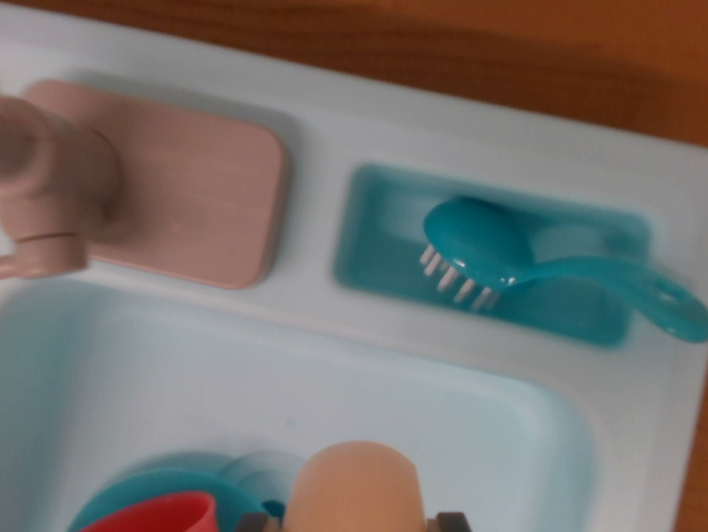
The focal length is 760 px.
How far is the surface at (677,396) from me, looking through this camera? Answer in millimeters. 227 mm
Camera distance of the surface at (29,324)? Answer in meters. 0.269 m
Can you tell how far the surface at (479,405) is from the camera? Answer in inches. 11.7 in
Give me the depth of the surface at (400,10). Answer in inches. 13.2 in
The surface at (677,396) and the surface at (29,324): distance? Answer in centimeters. 21.6 cm
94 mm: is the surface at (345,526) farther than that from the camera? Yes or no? Yes
